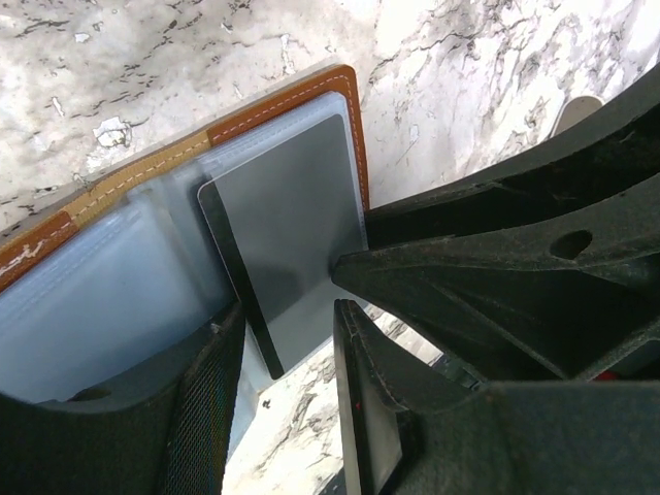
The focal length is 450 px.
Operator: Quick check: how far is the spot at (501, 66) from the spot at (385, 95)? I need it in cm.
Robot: about 9.7 cm
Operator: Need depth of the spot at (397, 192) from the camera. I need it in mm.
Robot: about 203 mm
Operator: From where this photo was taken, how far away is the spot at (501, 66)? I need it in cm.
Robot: about 23.6 cm
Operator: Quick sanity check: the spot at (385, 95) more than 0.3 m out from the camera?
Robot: nope
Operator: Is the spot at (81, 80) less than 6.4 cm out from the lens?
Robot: nope
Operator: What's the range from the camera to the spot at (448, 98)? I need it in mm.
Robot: about 209 mm
